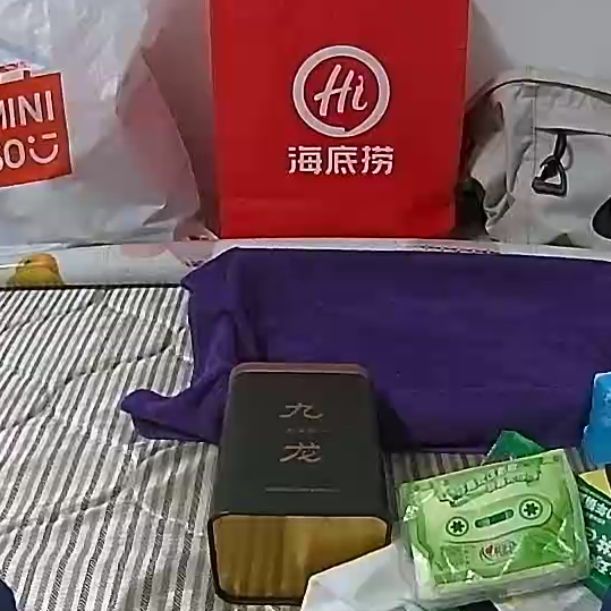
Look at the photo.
The green tissue pack at (494, 531) — how wide is it in reality? Reply in plain English.
In reality, the green tissue pack at (494, 531) is 72 millimeters wide.
Estimate how far the white plastic bag at (48, 126) lies from the grey pouch at (570, 162) in the physical scene. Reply in plain English.
distance from the grey pouch at (570, 162) to the white plastic bag at (48, 126) is roughly 466 millimeters
From where this photo was taken, how far away is the white plastic bag at (48, 126)? Reply in plain English.
Measured from the camera, the white plastic bag at (48, 126) is 516 millimeters away.
Need to know the nearer one: the green tissue pack at (494, 531) or the grey pouch at (570, 162). Reply in plain English.
Weighing the green tissue pack at (494, 531) against the grey pouch at (570, 162) for camera distance, the nearer is the green tissue pack.
